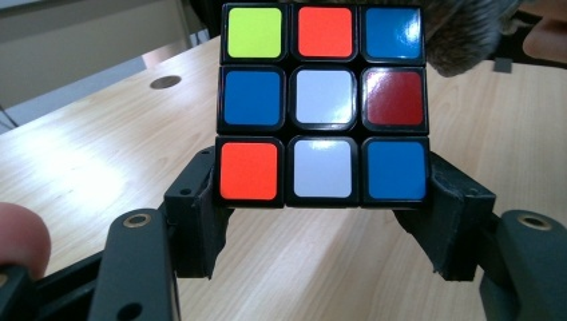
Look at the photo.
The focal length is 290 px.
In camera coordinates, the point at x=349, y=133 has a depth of 8.7 centimeters.
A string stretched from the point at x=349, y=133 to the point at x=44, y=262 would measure 8.5 centimeters.
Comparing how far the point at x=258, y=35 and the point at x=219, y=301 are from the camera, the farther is the point at x=219, y=301.
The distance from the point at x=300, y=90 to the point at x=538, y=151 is 28.8 centimeters.
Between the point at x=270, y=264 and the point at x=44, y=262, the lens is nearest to the point at x=44, y=262.
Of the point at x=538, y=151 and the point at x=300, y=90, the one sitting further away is the point at x=538, y=151.
